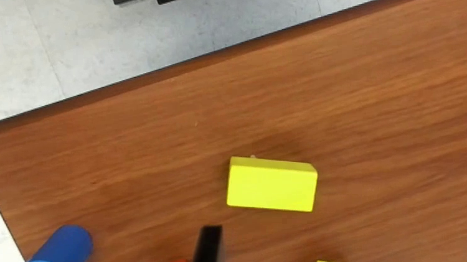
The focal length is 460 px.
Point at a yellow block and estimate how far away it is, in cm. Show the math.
Pixel: (270, 183)
Endpoints: (228, 181), (315, 187)
Apparent size = sqrt((315 - 228)**2 + (187 - 181)**2) = 87 px
Actual size ~ 5.6 cm
Distance from the camera = focal length * actual size / apparent size = 460 * 5.6 / 87 = 29.6 cm
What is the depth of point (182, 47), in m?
1.009
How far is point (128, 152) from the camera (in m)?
0.330
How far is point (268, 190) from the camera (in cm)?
29.5
